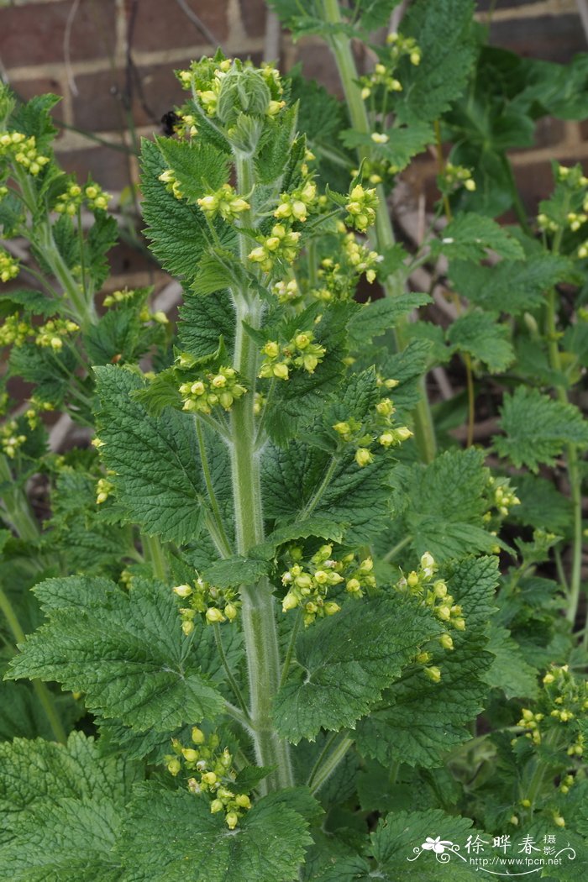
What's the camera's distance to the flower cluster near x=434, y=602 in centimetres? 68.9 cm
Is the camera more than 40 cm away from the green stem near x=252, y=530? Reply YES or NO. YES
Using depth, how far is the flower cluster near x=434, y=602 from the green stem near x=252, y=530 in centimetres? 9.7 cm
How long would a straight line from the spot at pixel x=286, y=703 to the green leaf near x=119, y=653 be in centimetres? 7.7 cm
Depth to the spot at pixel x=69, y=479, please. Report lengths in centimetres. 87.0 cm
